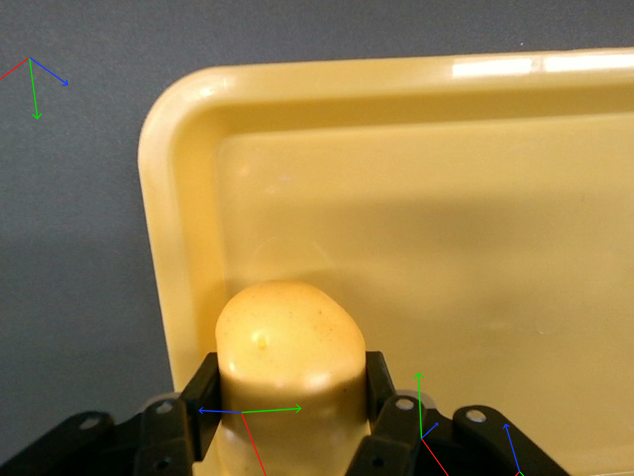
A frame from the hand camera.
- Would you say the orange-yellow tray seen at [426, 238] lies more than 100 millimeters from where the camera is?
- yes
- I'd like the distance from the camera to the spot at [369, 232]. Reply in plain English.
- 194 millimeters from the camera.
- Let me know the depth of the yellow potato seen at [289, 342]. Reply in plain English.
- Looks like 141 millimeters.
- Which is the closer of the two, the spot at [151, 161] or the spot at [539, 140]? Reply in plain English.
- The spot at [151, 161] is nearer the lens.
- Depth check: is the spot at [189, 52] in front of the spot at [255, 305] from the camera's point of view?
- no
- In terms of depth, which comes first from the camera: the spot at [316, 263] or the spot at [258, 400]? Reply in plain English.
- That's the spot at [258, 400].
